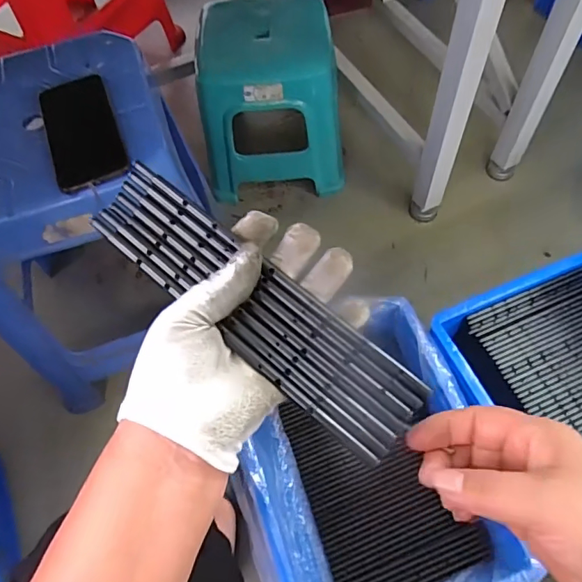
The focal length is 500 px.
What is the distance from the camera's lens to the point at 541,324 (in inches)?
30.81

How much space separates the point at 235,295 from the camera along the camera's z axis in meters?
0.276

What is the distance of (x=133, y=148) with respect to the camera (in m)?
0.522

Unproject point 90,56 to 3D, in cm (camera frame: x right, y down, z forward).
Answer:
(-24.6, -28.8, 61.2)

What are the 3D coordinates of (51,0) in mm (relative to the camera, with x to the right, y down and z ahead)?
(-476, -579, 992)

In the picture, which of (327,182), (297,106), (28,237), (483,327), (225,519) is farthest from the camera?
(327,182)

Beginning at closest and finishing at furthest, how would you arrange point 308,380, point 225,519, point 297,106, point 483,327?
point 308,380
point 225,519
point 483,327
point 297,106

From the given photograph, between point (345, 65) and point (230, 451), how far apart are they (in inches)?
36.61

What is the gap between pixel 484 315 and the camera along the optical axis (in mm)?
791

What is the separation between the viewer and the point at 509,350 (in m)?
0.759

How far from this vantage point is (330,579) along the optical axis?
693 millimetres

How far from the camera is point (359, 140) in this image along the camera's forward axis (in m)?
1.088

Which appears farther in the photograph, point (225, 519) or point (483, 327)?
point (483, 327)

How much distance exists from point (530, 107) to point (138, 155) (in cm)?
71.7

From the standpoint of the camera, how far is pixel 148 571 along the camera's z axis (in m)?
0.236

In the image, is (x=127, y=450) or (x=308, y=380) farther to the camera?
(x=308, y=380)

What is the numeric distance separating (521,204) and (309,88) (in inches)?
19.79

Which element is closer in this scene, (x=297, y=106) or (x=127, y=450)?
(x=127, y=450)

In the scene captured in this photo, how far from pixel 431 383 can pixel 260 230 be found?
1.661ft

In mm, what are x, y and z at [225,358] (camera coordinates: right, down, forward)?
(-37, 38, 282)

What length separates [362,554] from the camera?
70.7 cm

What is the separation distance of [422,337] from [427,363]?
4.0 cm

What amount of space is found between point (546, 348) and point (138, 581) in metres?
0.701
